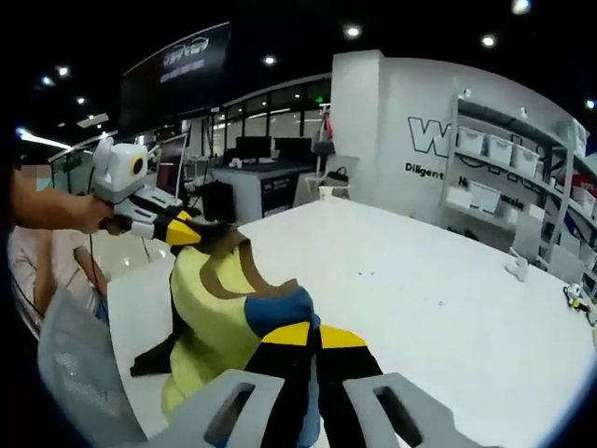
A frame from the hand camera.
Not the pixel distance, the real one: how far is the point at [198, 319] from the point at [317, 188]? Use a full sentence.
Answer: The distance from the point at [198, 319] to the point at [317, 188] is 239.0 cm.
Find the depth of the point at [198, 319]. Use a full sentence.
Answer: The point at [198, 319] has a depth from the camera of 14.7 cm.
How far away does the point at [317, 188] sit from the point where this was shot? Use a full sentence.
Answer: The depth of the point at [317, 188] is 244.0 cm.
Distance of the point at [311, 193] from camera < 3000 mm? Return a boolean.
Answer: True
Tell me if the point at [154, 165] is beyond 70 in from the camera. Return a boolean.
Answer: True
